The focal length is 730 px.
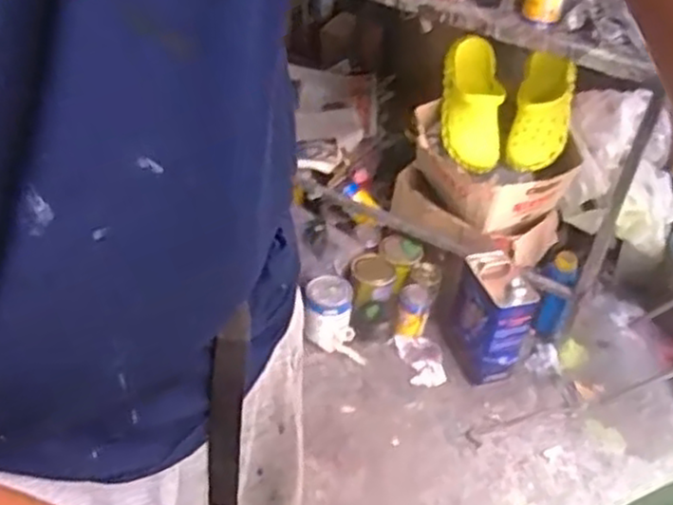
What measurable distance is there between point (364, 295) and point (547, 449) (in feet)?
1.702

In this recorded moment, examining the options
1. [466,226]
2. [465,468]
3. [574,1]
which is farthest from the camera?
[466,226]

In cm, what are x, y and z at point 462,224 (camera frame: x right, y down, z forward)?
(28.8, -6.4, 164.2)

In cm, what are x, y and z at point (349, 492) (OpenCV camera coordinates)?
(2.6, 46.2, 139.9)

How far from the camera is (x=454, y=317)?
1674 millimetres

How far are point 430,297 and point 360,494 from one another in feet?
1.674

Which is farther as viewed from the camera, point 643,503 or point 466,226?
point 466,226

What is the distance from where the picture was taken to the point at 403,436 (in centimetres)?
151.8

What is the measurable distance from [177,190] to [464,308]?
4.423 ft

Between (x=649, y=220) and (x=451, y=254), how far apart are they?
498 millimetres

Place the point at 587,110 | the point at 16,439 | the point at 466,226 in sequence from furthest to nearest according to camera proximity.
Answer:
1. the point at 587,110
2. the point at 466,226
3. the point at 16,439

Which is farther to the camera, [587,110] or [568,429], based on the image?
[587,110]

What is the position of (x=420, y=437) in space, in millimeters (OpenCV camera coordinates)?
(179, 390, 1527)

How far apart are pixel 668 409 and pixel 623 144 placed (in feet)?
2.136

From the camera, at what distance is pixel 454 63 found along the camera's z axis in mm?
1569

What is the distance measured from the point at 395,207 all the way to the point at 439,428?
572mm

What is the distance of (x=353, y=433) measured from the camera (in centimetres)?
147.6

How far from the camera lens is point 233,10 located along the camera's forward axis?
0.921 feet

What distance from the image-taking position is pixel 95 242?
0.323m

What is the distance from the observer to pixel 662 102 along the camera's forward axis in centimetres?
133.0

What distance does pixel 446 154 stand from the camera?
1.616 meters

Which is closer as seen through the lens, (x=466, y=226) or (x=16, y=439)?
(x=16, y=439)

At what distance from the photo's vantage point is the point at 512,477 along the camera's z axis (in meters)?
1.455
